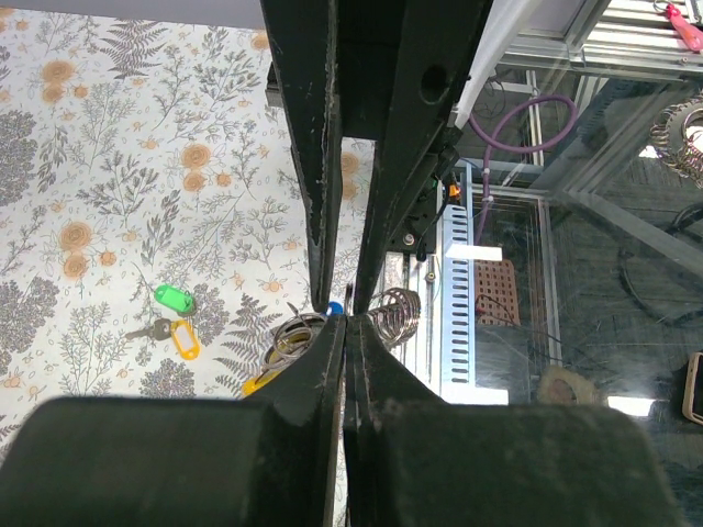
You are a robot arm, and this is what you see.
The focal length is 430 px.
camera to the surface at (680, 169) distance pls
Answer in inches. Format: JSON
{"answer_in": 23.5}
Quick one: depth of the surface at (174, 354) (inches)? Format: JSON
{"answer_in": 19.0}
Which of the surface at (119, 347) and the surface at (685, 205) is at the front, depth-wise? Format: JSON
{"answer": "surface at (119, 347)"}
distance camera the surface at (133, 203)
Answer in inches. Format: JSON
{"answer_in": 21.6}
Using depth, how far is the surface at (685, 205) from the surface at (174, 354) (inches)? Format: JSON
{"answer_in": 27.2}
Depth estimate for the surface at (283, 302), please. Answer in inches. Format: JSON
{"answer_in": 20.1}
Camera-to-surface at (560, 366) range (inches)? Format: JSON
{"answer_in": 19.5}
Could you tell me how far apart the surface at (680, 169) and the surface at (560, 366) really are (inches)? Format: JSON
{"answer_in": 13.9}
